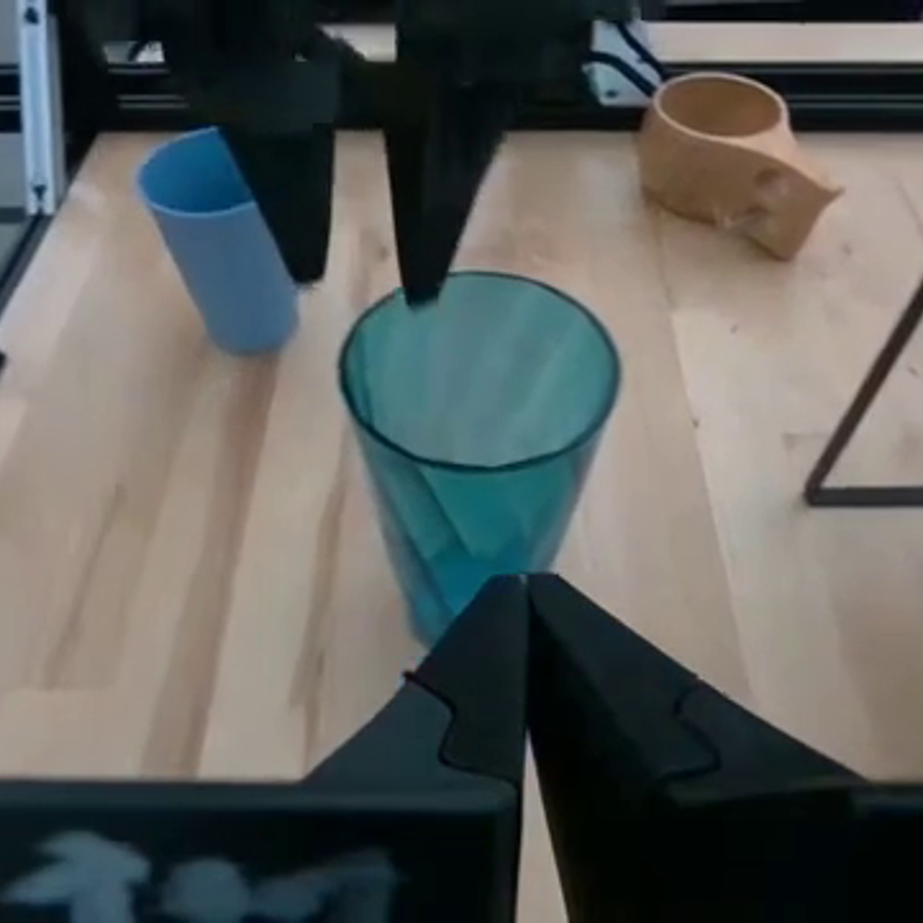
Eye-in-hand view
From the camera's view, can you rule out the blue cup located at (x=193, y=188) being to the right of the teal tumbler located at (x=478, y=373)? Answer: yes
With one ping from a sonar on the camera, would it pick up the echo off the blue cup located at (x=193, y=188) after the one off the teal tumbler located at (x=478, y=373)? Answer: yes
If the image were wrongly displayed as its mirror image, which way would one look from the teal tumbler located at (x=478, y=373) to find the blue cup located at (x=193, y=188), right or left? Answer: right
After turning the picture upside down, would the teal tumbler located at (x=478, y=373) end up nearer the bottom edge than the blue cup located at (x=193, y=188)? Answer: no
Suppose a lens blur is added that grows stronger with distance from the camera. Which of the teal tumbler located at (x=478, y=373) or the blue cup located at (x=193, y=188) would be more blurred? Answer: the blue cup
